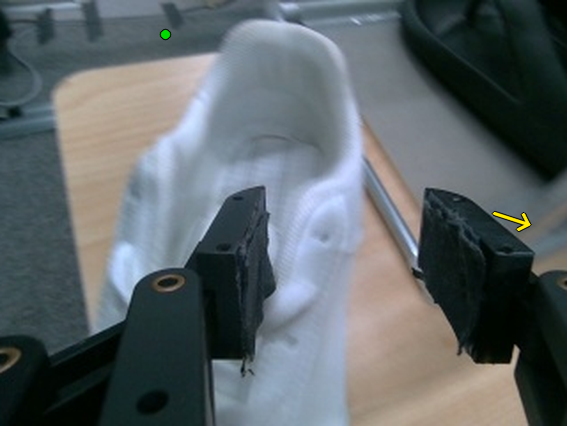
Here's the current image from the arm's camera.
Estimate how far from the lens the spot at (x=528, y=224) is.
About 239 mm.
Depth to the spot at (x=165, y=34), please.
1318 mm from the camera.
